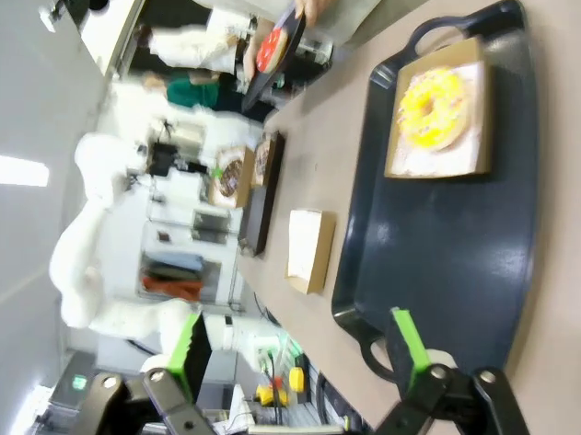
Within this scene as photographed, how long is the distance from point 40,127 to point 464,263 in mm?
3295

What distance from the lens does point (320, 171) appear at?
649 mm

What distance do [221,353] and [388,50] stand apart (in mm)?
4552

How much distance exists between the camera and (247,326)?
1058 mm

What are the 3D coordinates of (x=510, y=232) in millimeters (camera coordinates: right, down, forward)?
(185, 11, 239)

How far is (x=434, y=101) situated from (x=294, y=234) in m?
0.41

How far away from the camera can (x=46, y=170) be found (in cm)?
268.1

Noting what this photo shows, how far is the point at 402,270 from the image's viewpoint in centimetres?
36.5

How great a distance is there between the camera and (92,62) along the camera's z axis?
316.0cm

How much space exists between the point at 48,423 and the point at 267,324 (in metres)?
0.75

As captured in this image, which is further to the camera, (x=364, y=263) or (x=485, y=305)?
(x=364, y=263)

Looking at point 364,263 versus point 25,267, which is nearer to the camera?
point 364,263

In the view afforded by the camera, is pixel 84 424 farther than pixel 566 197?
No

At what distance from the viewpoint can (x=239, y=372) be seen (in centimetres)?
405.6

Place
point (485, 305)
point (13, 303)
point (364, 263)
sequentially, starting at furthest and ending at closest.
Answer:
point (13, 303) → point (364, 263) → point (485, 305)

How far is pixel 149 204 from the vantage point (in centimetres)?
407.9

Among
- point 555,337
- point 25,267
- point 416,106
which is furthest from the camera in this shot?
point 25,267

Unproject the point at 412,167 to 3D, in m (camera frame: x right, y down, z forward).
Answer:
(0.134, -0.056, 0.351)

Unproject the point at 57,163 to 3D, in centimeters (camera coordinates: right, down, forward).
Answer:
(-246.6, -58.9, 291.5)

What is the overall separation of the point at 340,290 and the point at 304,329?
17.9cm

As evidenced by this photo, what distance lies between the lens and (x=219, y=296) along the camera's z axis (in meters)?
4.41

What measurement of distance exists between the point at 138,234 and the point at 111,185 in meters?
3.69

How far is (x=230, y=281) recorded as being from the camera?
14.608 ft
